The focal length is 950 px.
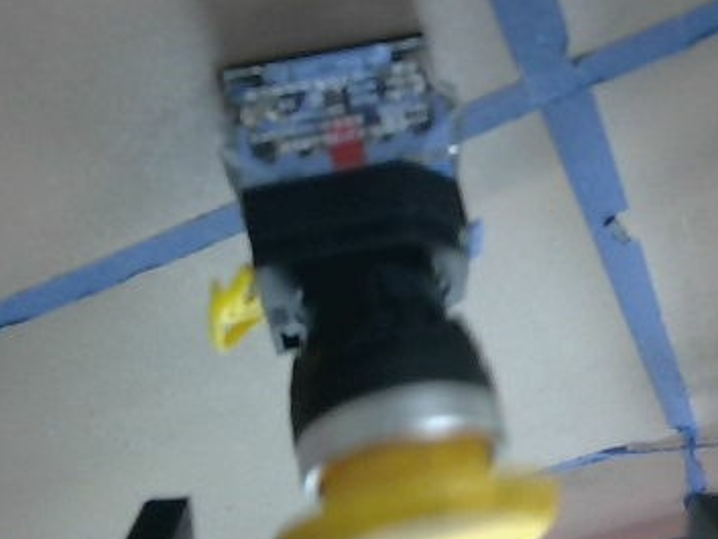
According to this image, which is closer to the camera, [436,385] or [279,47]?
[436,385]

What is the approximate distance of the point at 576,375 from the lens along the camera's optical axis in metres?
0.295

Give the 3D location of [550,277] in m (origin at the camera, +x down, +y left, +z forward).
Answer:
(0.002, -0.047, 0.234)

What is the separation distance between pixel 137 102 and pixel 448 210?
0.176 feet

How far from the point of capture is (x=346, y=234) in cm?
13.5

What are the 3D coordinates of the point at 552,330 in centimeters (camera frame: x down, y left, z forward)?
(1.7, -5.3, 26.1)

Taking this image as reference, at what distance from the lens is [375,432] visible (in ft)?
0.385

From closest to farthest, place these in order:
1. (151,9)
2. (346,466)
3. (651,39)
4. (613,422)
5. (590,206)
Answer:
(346,466)
(151,9)
(651,39)
(590,206)
(613,422)

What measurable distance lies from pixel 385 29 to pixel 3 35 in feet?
0.186

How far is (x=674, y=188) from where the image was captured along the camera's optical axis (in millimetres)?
208

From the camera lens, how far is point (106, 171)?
167 mm

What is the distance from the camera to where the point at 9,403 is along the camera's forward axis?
236 millimetres

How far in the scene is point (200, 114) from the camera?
159 mm

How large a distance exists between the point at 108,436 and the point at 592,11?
0.585ft

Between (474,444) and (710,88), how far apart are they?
97 mm

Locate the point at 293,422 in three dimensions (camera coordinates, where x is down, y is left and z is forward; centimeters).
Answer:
(2.1, 0.9, 12.9)

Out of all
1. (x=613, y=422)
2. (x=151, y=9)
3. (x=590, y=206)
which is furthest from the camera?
(x=613, y=422)

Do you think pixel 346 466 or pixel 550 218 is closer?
pixel 346 466

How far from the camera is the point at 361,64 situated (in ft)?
0.489

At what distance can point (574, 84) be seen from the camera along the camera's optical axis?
0.170 m

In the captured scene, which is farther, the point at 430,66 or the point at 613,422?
the point at 613,422

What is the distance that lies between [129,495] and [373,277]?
206mm
